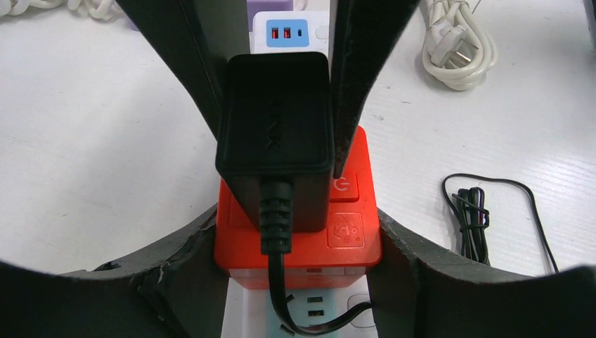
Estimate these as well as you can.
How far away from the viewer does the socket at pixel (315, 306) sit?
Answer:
0.160 meters.
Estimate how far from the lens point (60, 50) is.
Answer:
0.311 meters from the camera.
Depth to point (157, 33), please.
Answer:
Point (157, 33) sits about 0.066 meters away.
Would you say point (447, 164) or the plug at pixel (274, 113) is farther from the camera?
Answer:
Point (447, 164) is the more distant one.
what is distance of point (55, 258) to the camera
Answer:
Roughly 0.201 meters.
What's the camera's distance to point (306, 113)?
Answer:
Looks like 0.079 meters.
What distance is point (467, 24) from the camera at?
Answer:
Its depth is about 0.271 meters.
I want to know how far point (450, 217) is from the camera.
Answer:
Maybe 0.207 meters.
